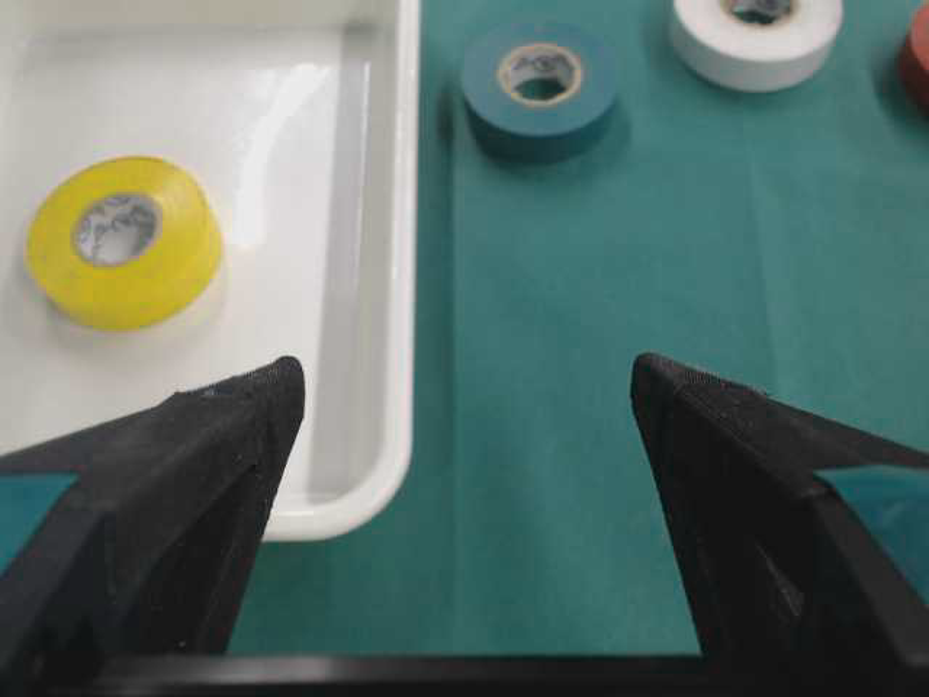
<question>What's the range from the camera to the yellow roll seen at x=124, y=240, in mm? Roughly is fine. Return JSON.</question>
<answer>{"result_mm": 387}</answer>
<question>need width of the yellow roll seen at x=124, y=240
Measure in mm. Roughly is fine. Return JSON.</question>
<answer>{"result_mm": 73}</answer>
